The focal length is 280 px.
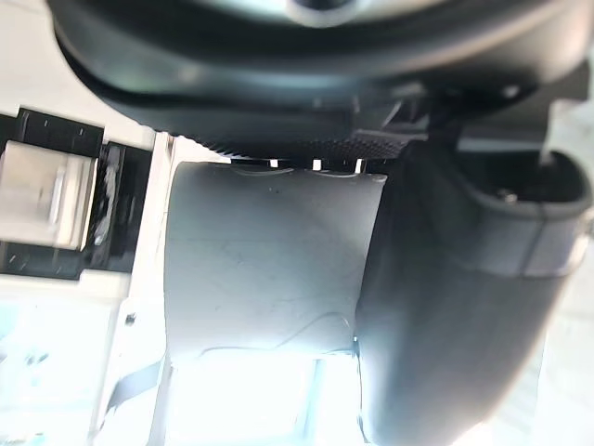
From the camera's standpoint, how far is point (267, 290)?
0.076 m

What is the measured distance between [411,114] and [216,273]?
0.195ft

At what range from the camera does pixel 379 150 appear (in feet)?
0.234

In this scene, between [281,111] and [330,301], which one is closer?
[281,111]

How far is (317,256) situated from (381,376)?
3.3 centimetres

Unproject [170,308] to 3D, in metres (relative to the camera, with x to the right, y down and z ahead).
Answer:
(-0.038, 0.020, 0.077)

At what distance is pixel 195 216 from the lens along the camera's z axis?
7.7 cm

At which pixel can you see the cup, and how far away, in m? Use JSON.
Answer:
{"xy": [270, 270], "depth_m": 0.076}

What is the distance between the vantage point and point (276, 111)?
52 mm

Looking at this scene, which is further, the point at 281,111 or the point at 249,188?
the point at 249,188

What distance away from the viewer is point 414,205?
0.051 m

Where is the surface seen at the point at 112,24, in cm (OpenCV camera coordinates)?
(-2.9, -3.2, 4.1)

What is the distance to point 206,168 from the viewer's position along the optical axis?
0.082 metres

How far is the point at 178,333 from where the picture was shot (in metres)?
0.077

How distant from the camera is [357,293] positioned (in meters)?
0.077

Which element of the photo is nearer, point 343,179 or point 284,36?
point 284,36

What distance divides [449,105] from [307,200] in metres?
0.042
